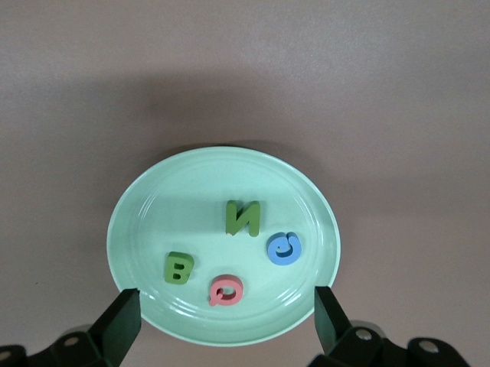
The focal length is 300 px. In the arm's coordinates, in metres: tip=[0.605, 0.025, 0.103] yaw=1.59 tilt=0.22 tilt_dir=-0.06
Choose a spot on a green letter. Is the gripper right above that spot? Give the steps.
Green letter: at (249, 214)
Spot straight below the gripper: (234, 216)
Offset right in the image ≈ 0.012 m
Offset up in the image ≈ 0.002 m
Image right, in the arm's axes = (cos(yaw), sin(yaw)) = (cos(1.59), sin(1.59)) = (-0.019, 1.000)
Image up, in the arm's axes = (-sin(yaw), cos(yaw)) = (-1.000, -0.019)
Move = offset right × image right + offset up × image up = 0.012 × (-0.019, 1.000) + 0.002 × (-1.000, -0.019) = (-0.002, 0.012) m
New position = tip + move = (0.605, 0.025) + (-0.002, 0.012) = (0.603, 0.037) m
Distance to move = √((-0.002)² + 0.012²) = 0.012 m
Lined up (within 0.02 m)? 0.012 < 0.02, so yes
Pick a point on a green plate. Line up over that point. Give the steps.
Green plate: at (171, 210)
Spot straight below the gripper: (234, 216)
Offset right in the image ≈ -0.057 m
Offset up in the image ≈ 0.003 m
Image right, in the arm's axes = (cos(yaw), sin(yaw)) = (cos(1.59), sin(1.59)) = (-0.019, 1.000)
Image up, in the arm's axes = (-sin(yaw), cos(yaw)) = (-1.000, -0.019)
Move = offset right × image right + offset up × image up = -0.057 × (-0.019, 1.000) + 0.003 × (-1.000, -0.019) = (-0.002, -0.057) m
New position = tip + move = (0.605, 0.025) + (-0.002, -0.057) = (0.603, -0.032) m
Distance to move = √((-0.002)² + (-0.057)²) = 0.057 m
Lined up before the move (within 0.02 m)? 0.057 ≥ 0.02, so no
